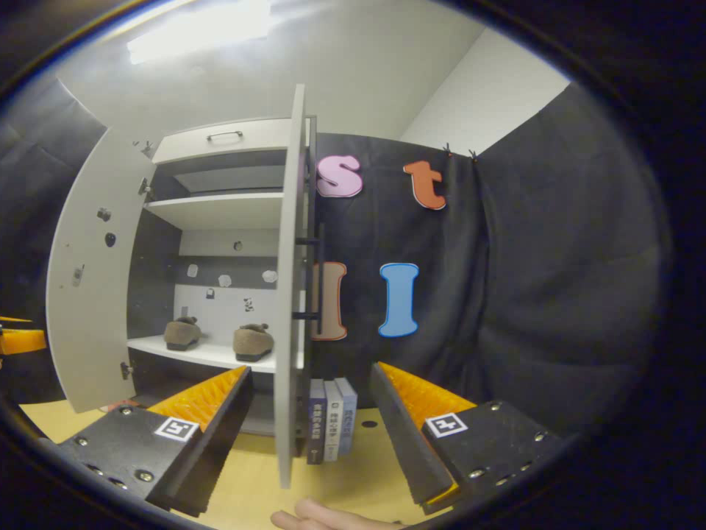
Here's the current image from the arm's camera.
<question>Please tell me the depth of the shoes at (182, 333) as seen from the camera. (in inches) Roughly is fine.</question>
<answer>18 in</answer>
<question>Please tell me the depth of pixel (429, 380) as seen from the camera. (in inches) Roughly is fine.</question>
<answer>34 in</answer>
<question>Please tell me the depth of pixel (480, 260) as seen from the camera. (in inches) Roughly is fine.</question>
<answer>38 in</answer>
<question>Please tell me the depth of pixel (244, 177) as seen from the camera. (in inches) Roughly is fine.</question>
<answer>27 in</answer>
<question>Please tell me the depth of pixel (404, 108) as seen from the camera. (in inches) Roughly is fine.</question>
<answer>67 in</answer>
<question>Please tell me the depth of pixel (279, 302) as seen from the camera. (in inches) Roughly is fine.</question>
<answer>9 in</answer>
